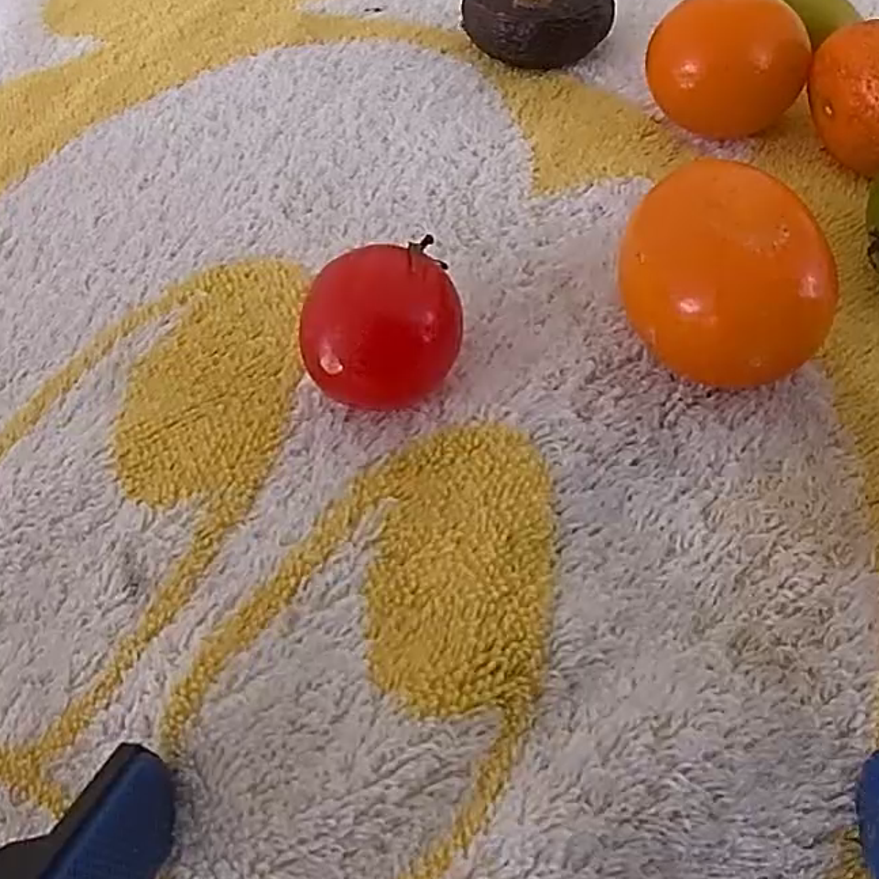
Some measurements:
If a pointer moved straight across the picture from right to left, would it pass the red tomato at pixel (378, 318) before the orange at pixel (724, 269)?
No.

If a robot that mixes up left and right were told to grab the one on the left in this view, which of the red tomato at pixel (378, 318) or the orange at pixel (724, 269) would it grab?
The orange.

